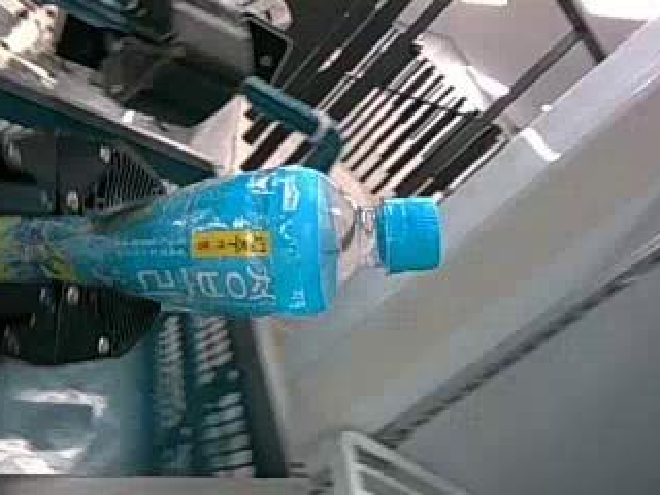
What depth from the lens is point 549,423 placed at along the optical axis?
0.329m

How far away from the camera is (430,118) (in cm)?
343.0

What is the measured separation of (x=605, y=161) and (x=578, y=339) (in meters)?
0.117

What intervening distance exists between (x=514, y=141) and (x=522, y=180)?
0.033 metres

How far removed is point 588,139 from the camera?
21.9 centimetres

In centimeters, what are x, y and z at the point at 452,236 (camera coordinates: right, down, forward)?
(6.4, -0.6, 24.2)

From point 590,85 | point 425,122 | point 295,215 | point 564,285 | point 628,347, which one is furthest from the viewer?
point 425,122

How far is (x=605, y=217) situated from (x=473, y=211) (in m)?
0.067

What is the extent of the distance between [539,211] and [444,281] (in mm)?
59

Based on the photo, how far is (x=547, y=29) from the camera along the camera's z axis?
358.7 cm

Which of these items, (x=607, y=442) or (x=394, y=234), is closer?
(x=394, y=234)

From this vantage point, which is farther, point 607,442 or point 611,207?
point 607,442

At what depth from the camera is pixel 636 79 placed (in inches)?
8.44

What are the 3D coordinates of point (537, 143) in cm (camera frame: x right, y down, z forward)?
(10.6, -5.4, 23.7)

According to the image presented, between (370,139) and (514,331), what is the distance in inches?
133.69

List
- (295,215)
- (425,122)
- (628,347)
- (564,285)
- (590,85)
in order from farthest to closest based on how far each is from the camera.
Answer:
(425,122)
(628,347)
(564,285)
(590,85)
(295,215)

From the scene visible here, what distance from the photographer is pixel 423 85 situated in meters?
3.558

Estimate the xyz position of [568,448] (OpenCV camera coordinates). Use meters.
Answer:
(0.180, 0.153, 0.351)

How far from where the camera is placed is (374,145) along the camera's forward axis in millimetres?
3502

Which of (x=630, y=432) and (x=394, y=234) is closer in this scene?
(x=394, y=234)

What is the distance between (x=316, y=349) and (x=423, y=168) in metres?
3.099

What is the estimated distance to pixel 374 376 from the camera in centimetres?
27.6

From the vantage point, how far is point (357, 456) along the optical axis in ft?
0.940
